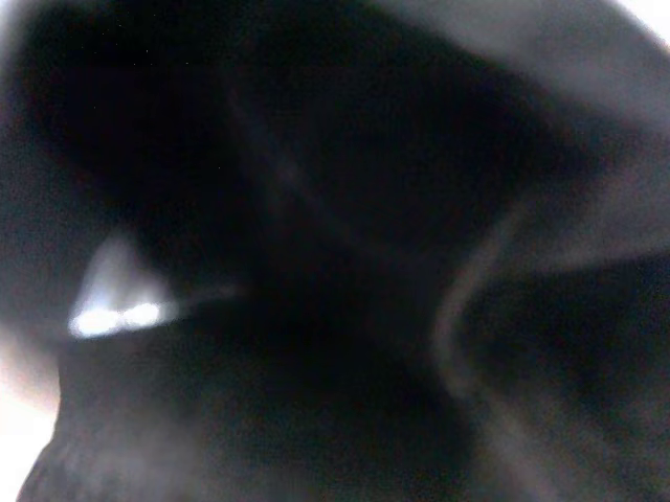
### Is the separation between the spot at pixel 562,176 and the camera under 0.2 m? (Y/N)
Y

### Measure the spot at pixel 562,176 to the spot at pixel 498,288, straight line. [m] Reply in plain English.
It's about 0.030 m.

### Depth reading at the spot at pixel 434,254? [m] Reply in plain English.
Looks like 0.075 m.

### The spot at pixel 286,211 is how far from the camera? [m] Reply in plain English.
It's about 0.072 m away.

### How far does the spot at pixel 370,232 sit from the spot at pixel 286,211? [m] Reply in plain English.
roughly 0.015 m

